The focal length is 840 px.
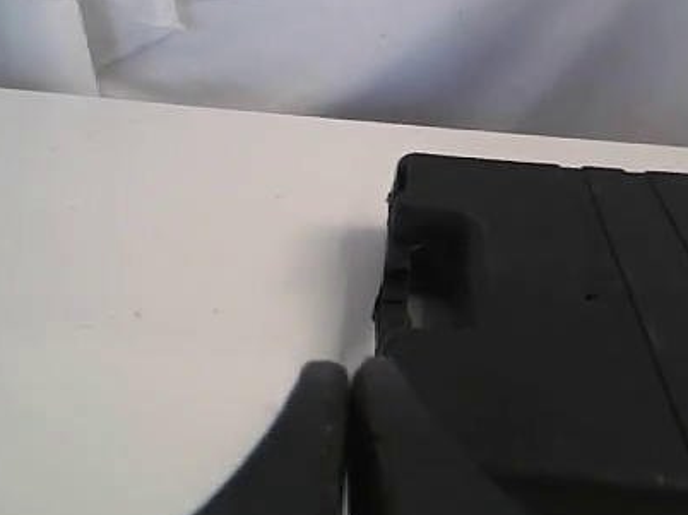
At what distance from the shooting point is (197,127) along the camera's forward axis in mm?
680

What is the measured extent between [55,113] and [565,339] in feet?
1.616

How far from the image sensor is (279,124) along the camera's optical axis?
2.275 ft

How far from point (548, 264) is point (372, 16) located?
485 millimetres

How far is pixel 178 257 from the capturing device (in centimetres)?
51.4

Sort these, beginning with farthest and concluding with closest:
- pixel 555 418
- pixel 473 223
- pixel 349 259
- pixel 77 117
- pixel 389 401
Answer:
1. pixel 77 117
2. pixel 349 259
3. pixel 473 223
4. pixel 555 418
5. pixel 389 401

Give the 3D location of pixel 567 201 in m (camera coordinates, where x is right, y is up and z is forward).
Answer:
(0.126, 0.032, 0.474)

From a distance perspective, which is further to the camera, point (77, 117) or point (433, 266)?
point (77, 117)

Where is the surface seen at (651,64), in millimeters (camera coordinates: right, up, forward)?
(308, 194, 843)

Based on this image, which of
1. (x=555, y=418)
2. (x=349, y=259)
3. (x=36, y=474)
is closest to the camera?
(x=555, y=418)

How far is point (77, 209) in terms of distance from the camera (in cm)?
56.0

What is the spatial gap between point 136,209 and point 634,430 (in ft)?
1.182

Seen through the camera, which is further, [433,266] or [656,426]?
[433,266]

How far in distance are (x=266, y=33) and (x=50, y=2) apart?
0.676 feet

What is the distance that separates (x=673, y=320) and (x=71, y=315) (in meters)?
0.306

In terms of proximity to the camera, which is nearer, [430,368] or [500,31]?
[430,368]

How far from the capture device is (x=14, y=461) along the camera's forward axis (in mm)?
372

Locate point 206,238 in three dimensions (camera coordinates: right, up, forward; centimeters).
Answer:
(-8.8, 1.2, 53.4)

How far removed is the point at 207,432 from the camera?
39.0cm

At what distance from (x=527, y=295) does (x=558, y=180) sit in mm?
131

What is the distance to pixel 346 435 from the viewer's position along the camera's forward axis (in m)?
0.098

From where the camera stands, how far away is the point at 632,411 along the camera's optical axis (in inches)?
12.87

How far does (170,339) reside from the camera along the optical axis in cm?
44.7
